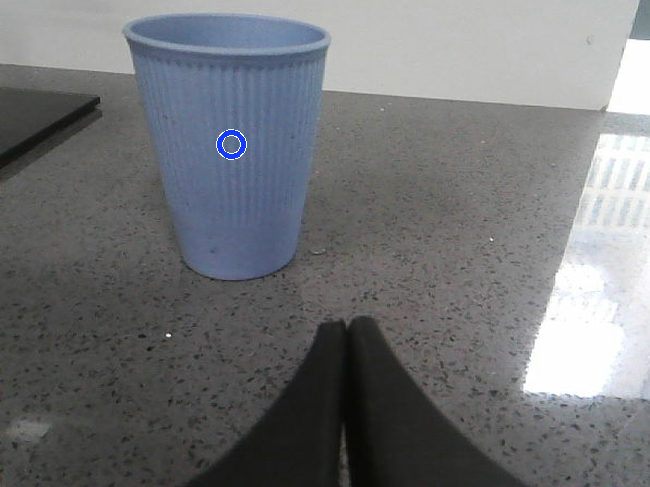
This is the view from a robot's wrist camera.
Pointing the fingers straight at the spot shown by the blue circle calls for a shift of 4.6 centimeters to the left and 2.3 centimeters up.
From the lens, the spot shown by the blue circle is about 20.8 centimeters away.
